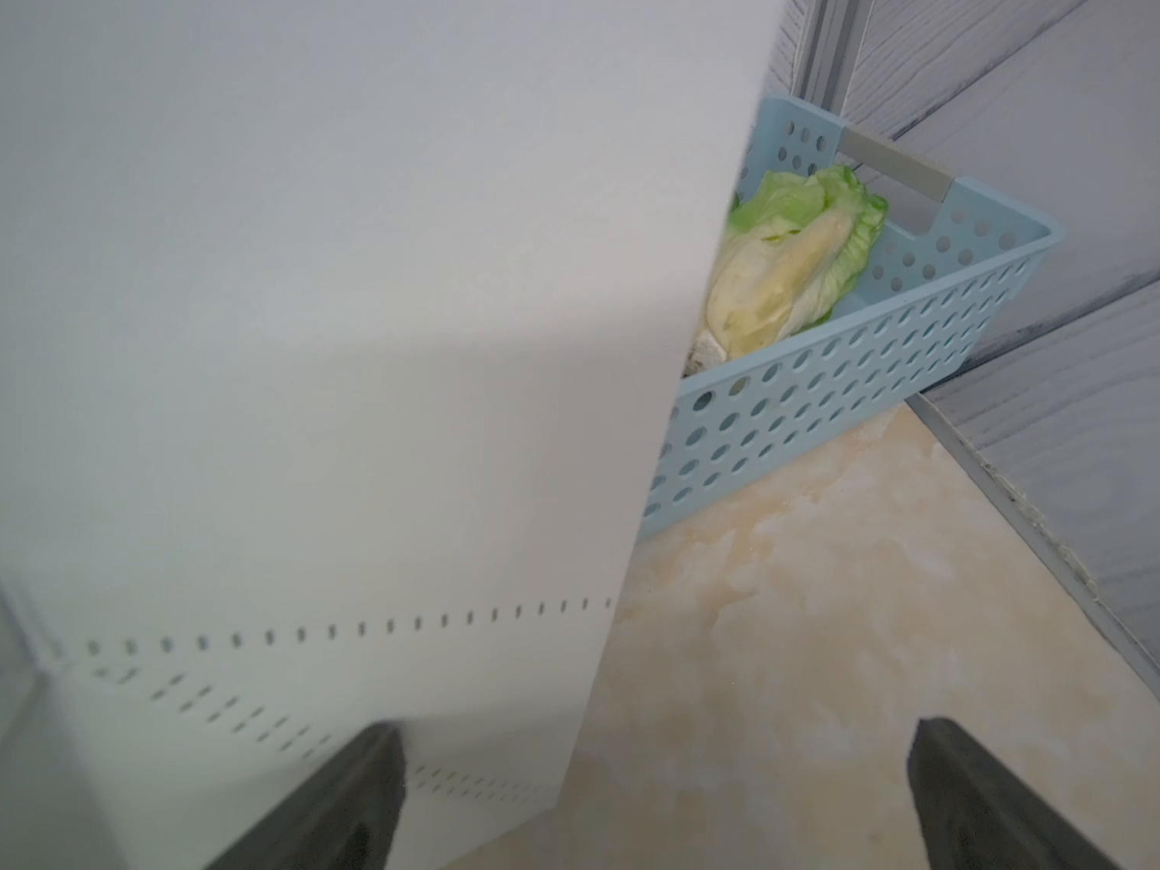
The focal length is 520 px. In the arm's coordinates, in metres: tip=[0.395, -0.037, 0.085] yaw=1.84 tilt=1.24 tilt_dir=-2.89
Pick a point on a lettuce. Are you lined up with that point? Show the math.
Lettuce: at (788, 265)
Going straight down, the gripper lands at: (631, 825)
Offset right in the image ≈ 0.057 m
Offset up in the image ≈ 0.173 m
Image right, in the arm's axes = (cos(yaw), sin(yaw)) = (cos(1.84), sin(1.84)) = (-0.266, 0.964)
Image up, in the arm's axes = (-sin(yaw), cos(yaw)) = (-0.964, -0.266)
Move = offset right · image right + offset up · image up = 0.057 · (-0.266, 0.964) + 0.173 · (-0.964, -0.266) = (-0.182, 0.009) m
New position = tip + move = (0.395, -0.037) + (-0.182, 0.009) = (0.213, -0.028) m
Distance to move = √((-0.182)² + 0.009²) = 0.182 m
Lined up (within 0.02 m)? 0.182 ≥ 0.02, so no
